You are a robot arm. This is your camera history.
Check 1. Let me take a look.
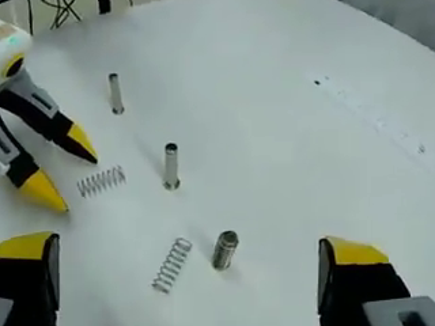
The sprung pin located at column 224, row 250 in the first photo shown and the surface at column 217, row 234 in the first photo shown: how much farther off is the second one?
approximately 5.4 cm
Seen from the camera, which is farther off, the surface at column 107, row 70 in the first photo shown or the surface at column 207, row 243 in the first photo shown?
the surface at column 107, row 70 in the first photo shown
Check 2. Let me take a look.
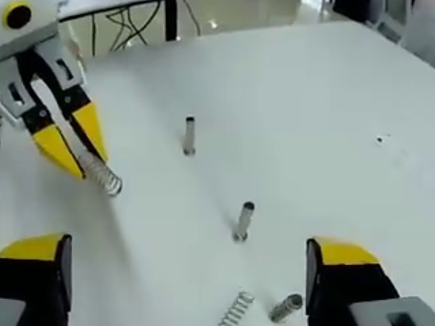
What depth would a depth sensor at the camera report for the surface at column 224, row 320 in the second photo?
approximately 24.4 cm
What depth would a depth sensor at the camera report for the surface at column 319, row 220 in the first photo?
approximately 29.3 cm
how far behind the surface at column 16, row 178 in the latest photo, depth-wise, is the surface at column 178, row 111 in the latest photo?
approximately 13.5 cm
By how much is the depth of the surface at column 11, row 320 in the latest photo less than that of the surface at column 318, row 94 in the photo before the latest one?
40.2 cm
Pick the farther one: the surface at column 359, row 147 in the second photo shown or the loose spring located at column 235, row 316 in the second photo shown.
the surface at column 359, row 147 in the second photo shown
